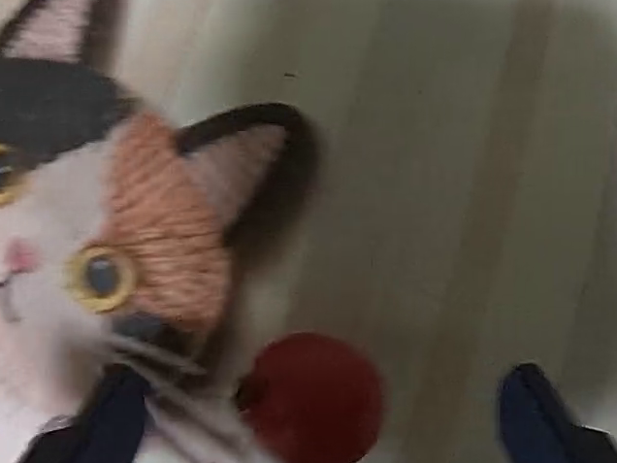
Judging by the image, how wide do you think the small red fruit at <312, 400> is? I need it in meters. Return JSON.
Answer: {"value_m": 0.032}
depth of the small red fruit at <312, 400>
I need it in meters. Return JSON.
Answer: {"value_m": 0.122}
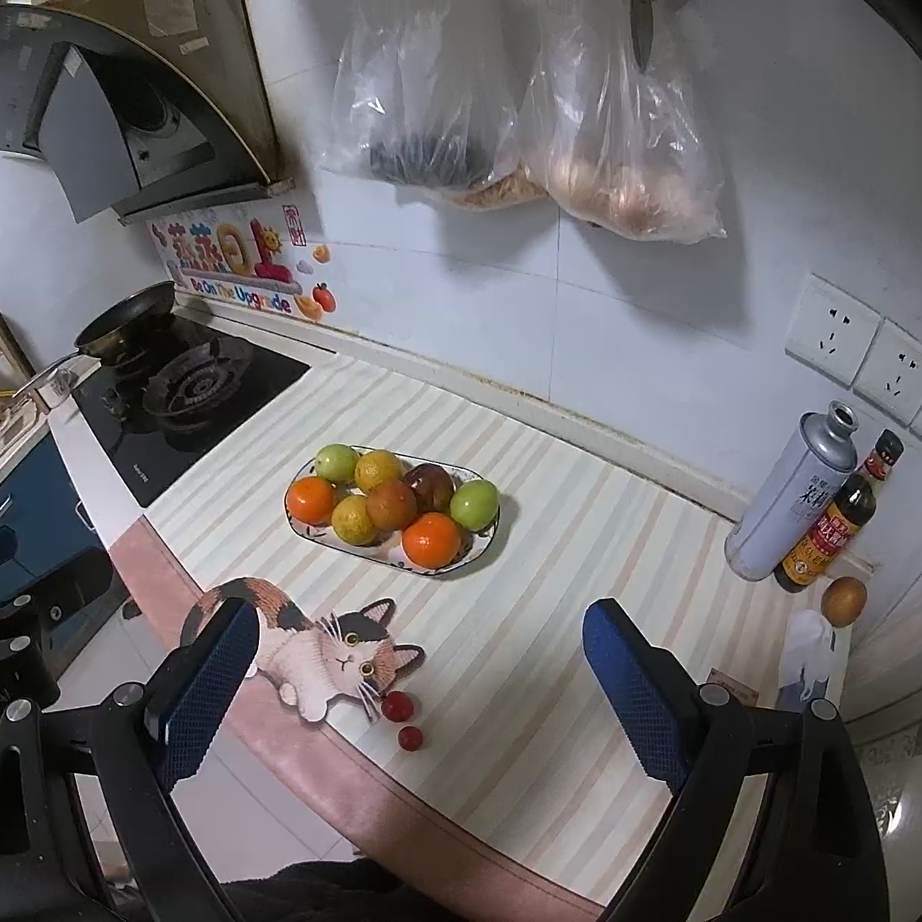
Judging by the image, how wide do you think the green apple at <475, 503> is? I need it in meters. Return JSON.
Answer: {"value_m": 0.058}
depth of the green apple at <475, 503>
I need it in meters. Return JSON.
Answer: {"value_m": 0.486}
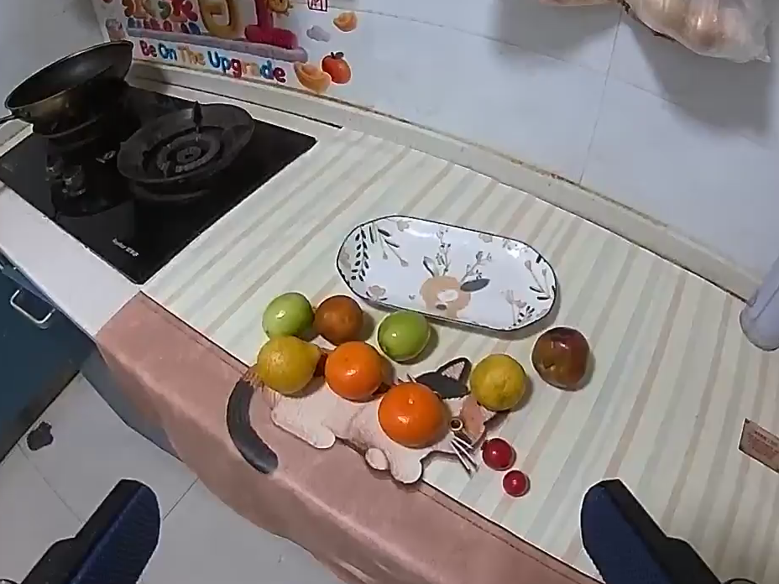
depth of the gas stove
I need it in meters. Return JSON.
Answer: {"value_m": 0.794}
